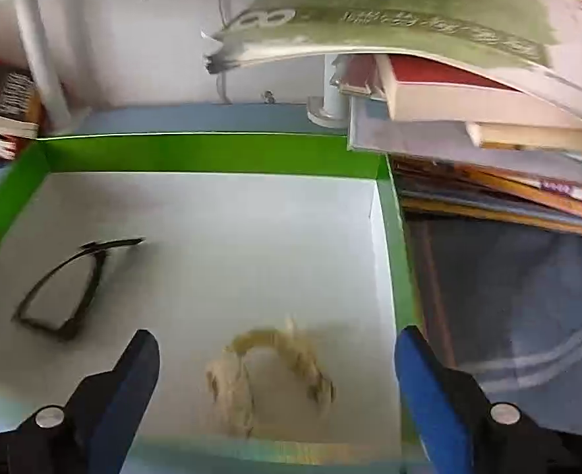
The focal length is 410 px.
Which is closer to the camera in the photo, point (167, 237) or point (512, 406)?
point (512, 406)

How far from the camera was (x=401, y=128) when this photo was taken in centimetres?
25.6

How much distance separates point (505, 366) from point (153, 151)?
0.279 metres

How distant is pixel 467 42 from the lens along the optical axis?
0.576 feet

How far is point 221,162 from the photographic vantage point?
0.283 meters

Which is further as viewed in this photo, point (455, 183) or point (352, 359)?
point (455, 183)

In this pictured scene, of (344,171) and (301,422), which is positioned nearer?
(301,422)

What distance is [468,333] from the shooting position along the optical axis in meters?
0.235

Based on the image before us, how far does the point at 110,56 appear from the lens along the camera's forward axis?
1.464ft

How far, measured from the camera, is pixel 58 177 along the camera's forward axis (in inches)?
11.74

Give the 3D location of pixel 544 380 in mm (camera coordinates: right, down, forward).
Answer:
(157, 89, 204)

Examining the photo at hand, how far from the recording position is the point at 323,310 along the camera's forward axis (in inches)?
10.01

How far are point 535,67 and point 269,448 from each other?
0.209 meters

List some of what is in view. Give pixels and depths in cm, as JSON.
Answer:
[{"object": "cream watch", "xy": [230, 385], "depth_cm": 17.9}]

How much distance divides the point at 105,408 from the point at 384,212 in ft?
0.694

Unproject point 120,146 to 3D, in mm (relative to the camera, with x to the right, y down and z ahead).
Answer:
(-126, -67, 277)

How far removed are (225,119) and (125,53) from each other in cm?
16.2

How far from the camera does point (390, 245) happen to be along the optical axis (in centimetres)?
22.9
